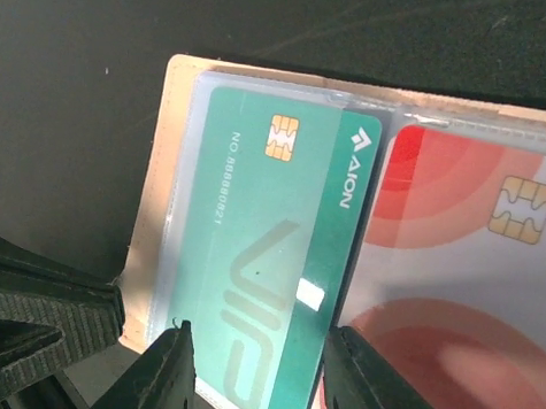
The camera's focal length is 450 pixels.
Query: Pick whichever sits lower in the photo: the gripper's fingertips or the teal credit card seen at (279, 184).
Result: the gripper's fingertips
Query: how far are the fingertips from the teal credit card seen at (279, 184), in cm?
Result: 4.2 cm
